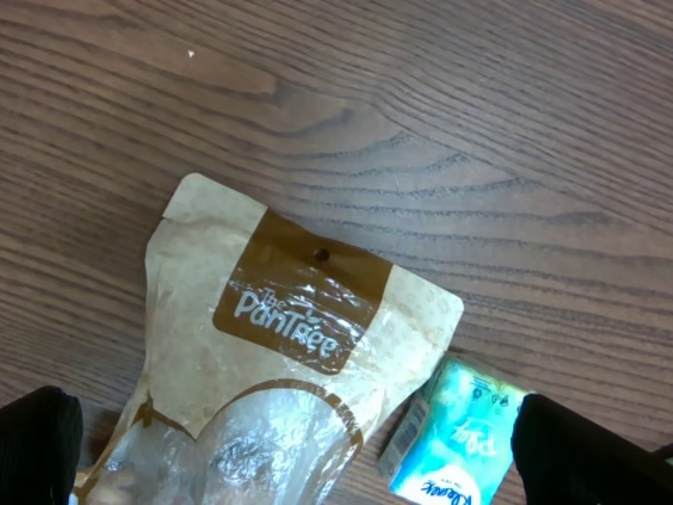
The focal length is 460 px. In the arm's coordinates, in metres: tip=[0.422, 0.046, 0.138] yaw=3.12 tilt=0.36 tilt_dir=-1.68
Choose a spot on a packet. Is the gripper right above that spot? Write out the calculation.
Packet: at (446, 460)
Spot straight below the gripper: (282, 300)
Error right in the picture ≈ 0.081 m
Error up in the picture ≈ -0.080 m
Picture right, in the arm's axes = (cos(yaw), sin(yaw)) = (cos(3.12), sin(3.12)) = (-1.000, 0.022)
Picture up, in the arm's axes = (-sin(yaw), cos(yaw)) = (-0.022, -1.000)
Move = error right × picture right + error up × picture up = 0.081 × (-1.000, 0.022) + (-0.080) × (-0.022, -1.000) = (-0.079, 0.082) m
Goal = tip + move = (0.422, 0.046) + (-0.079, 0.082) = (0.343, 0.128) m
Distance to move = √((-0.079)² + 0.082²) = 0.114 m
Lined up (within 0.02 m)? 0.114 ≥ 0.02, so no
